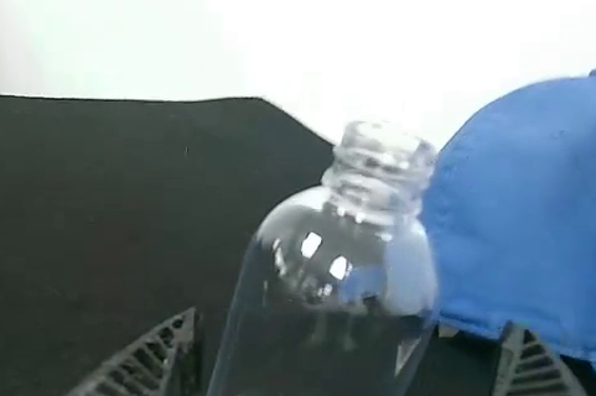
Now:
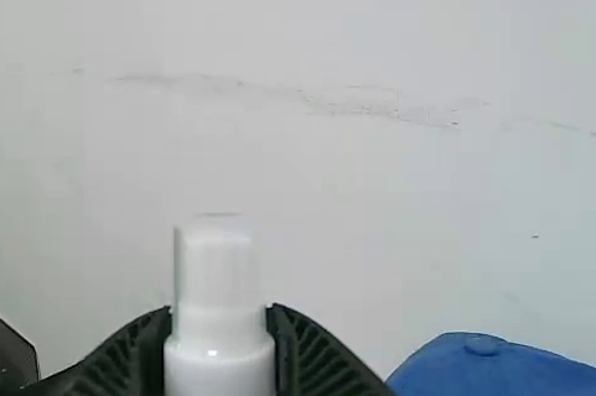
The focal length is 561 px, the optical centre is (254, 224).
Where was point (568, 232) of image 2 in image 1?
out of view
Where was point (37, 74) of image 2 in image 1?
out of view
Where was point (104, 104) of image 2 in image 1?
out of view
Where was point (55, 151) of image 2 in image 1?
out of view
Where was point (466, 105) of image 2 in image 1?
out of view
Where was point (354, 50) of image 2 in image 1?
out of view
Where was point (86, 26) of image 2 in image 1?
out of view
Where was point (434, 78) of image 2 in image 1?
out of view
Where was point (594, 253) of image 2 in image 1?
out of view
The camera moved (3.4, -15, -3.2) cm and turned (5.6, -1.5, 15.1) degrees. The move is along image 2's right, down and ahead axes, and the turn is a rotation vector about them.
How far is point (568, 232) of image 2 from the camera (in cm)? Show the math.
Same point in image 1: out of view, so can't triangulate
Depth ≈ 34.7 cm
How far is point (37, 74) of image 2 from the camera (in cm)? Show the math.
Same point in image 1: out of view, so can't triangulate
Depth ≈ 73.8 cm
